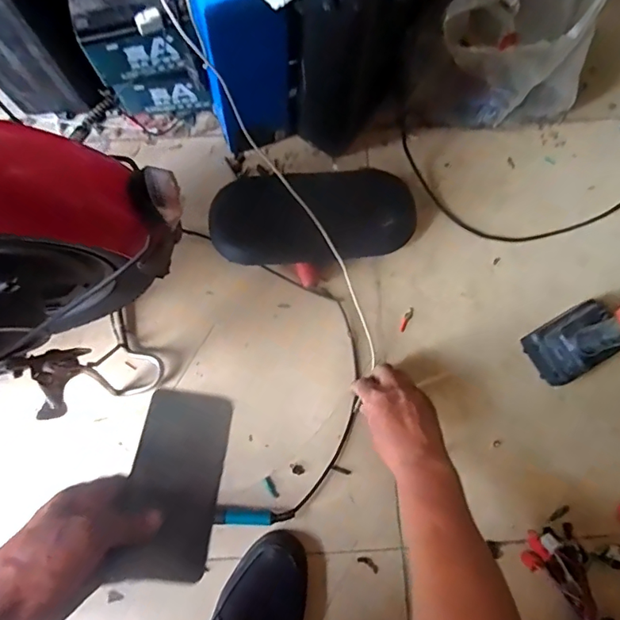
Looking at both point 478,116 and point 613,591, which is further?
point 478,116

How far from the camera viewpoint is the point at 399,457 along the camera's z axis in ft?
1.75

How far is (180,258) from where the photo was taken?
0.72m

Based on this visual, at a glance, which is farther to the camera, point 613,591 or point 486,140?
point 486,140

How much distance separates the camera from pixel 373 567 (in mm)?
631

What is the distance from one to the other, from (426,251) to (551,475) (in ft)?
1.13

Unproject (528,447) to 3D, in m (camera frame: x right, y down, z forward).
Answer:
(0.292, 0.184, 0.663)

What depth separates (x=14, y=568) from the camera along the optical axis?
325 mm

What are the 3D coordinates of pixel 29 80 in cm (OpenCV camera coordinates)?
(-38.9, -31.8, 68.7)

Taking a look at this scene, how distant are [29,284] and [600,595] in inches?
29.07

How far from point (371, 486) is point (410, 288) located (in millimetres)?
278

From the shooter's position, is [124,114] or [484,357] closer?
[484,357]

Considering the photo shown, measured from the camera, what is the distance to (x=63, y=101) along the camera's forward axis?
742mm

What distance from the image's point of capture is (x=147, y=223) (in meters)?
0.44

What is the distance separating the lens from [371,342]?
68.8 centimetres

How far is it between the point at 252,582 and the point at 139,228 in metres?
0.42

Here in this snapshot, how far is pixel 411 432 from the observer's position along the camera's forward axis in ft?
1.81

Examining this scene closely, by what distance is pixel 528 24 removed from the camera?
580mm

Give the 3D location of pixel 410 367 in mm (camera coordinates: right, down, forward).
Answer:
(138, 79, 683)

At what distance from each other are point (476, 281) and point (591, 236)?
0.589 feet

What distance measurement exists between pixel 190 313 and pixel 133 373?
11.3 centimetres
